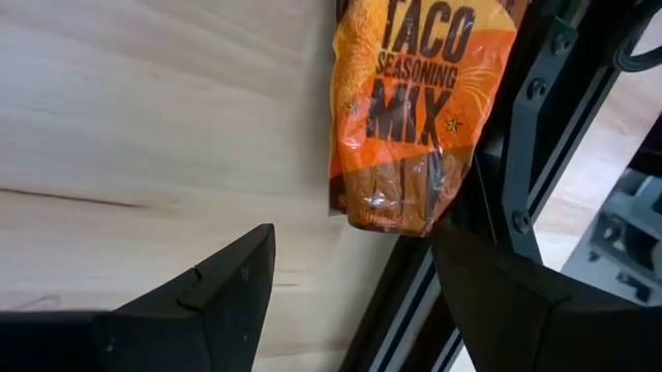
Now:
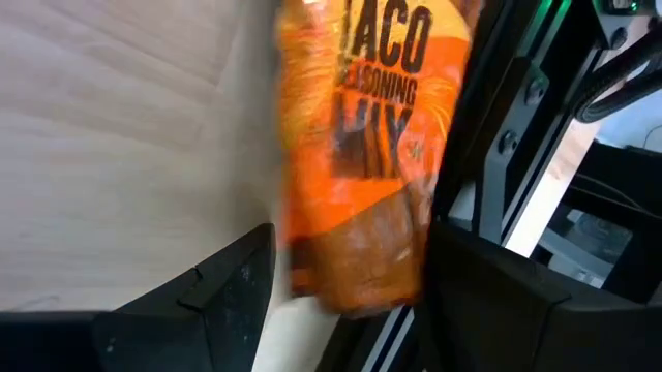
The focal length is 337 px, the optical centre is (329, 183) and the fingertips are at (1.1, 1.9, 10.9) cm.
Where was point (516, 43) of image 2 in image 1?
[542, 6]
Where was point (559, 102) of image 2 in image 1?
[600, 56]
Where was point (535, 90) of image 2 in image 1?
[560, 42]
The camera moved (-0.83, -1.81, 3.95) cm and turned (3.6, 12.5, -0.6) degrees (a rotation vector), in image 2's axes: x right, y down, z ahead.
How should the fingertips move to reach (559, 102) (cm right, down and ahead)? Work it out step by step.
Same point in image 1: (600, 56)
Lens distortion: small
With the camera's turn undone = (600, 56) rotated by (-3.6, -12.5, 0.6) degrees = (493, 96)
Disparity in x = 493 - 559 = -66 px
Pixels from centre = 493 - 329 = 164 px
Depth = (focal length × move right - pixels from centre × move ahead) / disparity = (337 × (-0.83) - 164 × 3.95) / (-66) = (-279.71 - 647.8) / (-66) = -927.51 / (-66) = 14.1 cm
Right of the camera ≈ 9.8 cm
Down from the camera ≈ -3.4 cm
Offset = (right, down, depth) - fingertips = (9.8, -3.4, 14.1) - (1.1, 1.9, 10.9) = (8.7, -5.3, 3.2) cm
Would closing now pinch that exact spot? no
